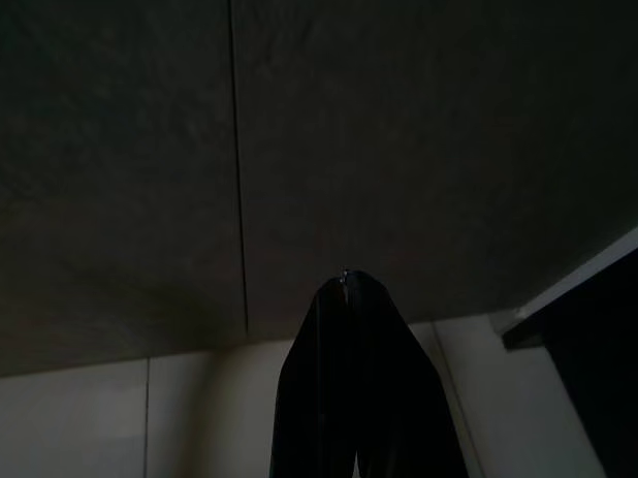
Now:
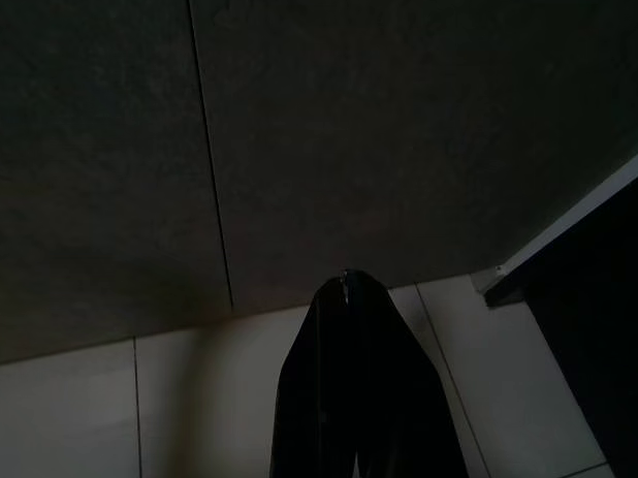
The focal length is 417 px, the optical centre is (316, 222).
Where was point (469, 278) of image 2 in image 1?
[487, 318]
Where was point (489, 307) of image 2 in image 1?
[507, 348]
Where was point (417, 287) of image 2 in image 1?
[433, 324]
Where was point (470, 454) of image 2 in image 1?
out of view
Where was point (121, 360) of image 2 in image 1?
[133, 378]
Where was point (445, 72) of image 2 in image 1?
[473, 123]
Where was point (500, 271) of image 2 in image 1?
[519, 313]
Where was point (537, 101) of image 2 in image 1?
[564, 153]
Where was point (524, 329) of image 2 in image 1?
[543, 375]
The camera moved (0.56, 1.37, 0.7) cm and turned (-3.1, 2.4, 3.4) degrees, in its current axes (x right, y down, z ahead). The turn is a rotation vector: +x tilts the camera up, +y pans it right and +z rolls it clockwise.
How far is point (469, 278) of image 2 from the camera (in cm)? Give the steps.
In image 1: (487, 318)
Lens distortion: small
Without the rotation = (487, 318) rotated by (3.1, -2.4, -3.4) degrees = (470, 284)
Shift in y = 284 - 278 = 6 px, too small to triangulate
Depth: about 92.1 cm
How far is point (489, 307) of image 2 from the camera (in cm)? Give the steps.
In image 1: (507, 348)
Lens distortion: small
Without the rotation = (507, 348) rotated by (3.1, -2.4, -3.4) degrees = (490, 311)
Shift in y = 311 - 307 = 4 px, too small to triangulate
Depth: about 88.2 cm
